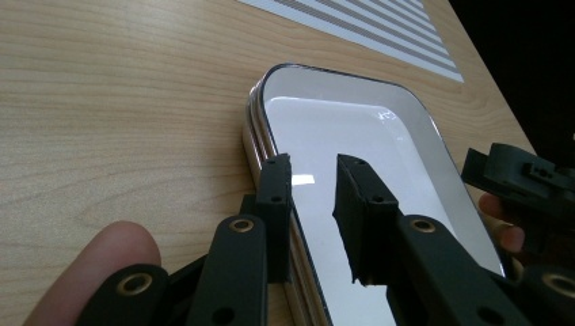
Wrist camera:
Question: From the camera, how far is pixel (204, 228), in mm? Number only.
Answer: 121

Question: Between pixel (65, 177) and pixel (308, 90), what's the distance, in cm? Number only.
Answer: 12.6

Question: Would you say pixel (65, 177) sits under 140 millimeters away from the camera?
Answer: yes

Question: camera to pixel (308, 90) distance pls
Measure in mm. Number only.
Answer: 176

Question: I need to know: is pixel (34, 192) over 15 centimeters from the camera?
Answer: no

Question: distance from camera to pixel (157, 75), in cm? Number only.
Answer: 13.7

